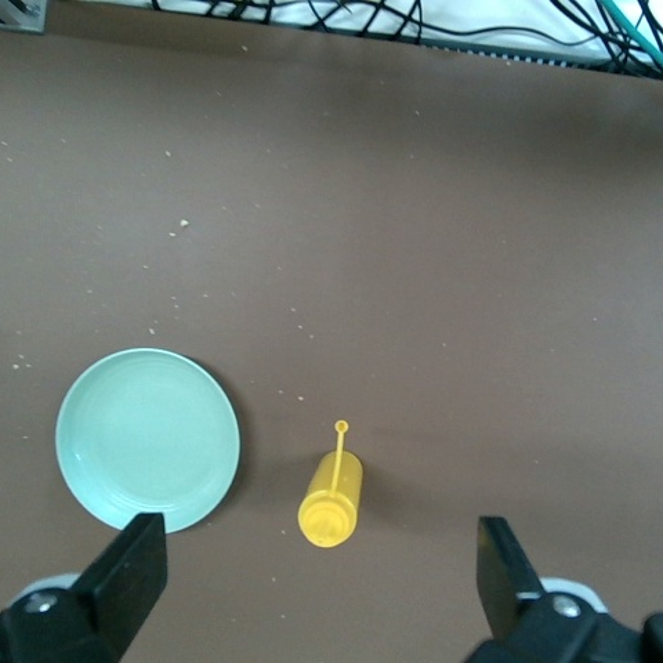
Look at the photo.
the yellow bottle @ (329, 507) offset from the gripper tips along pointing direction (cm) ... 25.5
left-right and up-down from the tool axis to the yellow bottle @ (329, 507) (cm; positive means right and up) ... [-1.4, -11.0]
